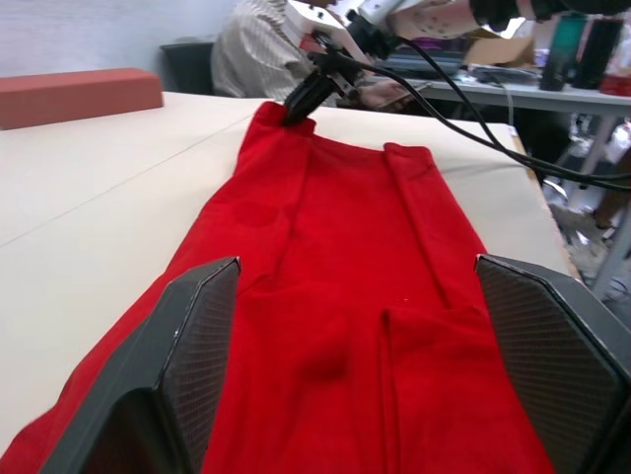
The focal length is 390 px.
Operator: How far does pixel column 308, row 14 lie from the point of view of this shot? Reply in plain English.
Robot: Looks like 13.6 in.
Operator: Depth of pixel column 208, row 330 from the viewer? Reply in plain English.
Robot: 3.0 in, roughly.
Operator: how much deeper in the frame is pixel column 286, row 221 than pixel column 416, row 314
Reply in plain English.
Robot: The gap is 3.8 in.
